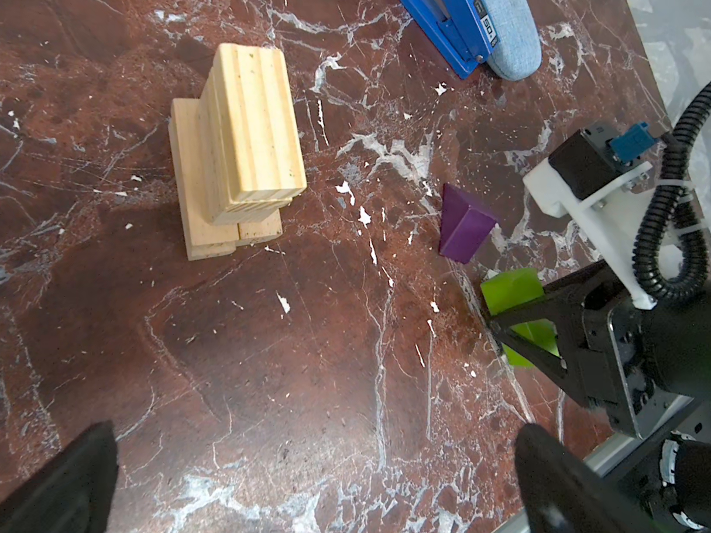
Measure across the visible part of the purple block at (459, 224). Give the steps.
Real span ≈ 4.7 cm
Opposite edges: (444, 256), (473, 197)
Span in the image = √((473 − 444)² + (256 − 197)²) = 66 px
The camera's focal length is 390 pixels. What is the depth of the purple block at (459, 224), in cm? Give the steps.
Depth = focal length × real span ÷ span in the image = 390 × 4.7 ÷ 66 = 27.8 cm
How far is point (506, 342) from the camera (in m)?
0.29
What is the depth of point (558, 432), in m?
0.32
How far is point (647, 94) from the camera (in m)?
0.52
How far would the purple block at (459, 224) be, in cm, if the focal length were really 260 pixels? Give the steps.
Depth = focal length × real span ÷ span in the image = 260 × 4.7 ÷ 66 = 18.5 cm
